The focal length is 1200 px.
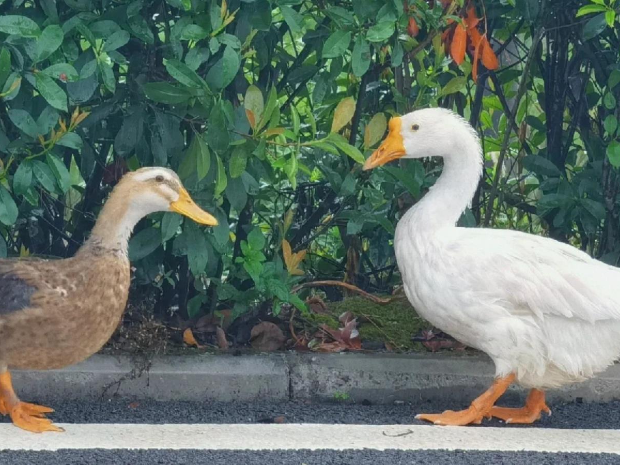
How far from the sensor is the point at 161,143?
16.6 feet

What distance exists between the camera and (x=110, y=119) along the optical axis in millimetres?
5252

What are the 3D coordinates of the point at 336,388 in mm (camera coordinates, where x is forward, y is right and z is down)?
(5204, 113, 677)

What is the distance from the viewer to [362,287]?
6.29 metres

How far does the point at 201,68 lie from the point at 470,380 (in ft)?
5.85

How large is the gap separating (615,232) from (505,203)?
0.62m

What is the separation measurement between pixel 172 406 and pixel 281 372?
0.50m

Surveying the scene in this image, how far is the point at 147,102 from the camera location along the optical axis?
5.05 meters

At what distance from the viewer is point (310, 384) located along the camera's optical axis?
519 centimetres

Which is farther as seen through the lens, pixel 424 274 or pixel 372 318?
pixel 372 318

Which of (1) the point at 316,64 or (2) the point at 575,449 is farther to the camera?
(1) the point at 316,64

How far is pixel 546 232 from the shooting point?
6277mm

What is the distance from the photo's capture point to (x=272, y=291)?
17.3 feet

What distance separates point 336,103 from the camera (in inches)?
219

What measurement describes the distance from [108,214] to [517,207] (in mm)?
2457

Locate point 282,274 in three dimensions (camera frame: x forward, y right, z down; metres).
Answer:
(5.40, -0.12, 0.19)

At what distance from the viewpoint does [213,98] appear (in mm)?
4718

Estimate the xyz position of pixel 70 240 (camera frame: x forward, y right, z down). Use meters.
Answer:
(5.62, -1.13, 0.04)

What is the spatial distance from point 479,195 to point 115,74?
6.92 ft

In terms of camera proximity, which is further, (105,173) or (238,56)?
(105,173)

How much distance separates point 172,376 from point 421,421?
1.08 metres
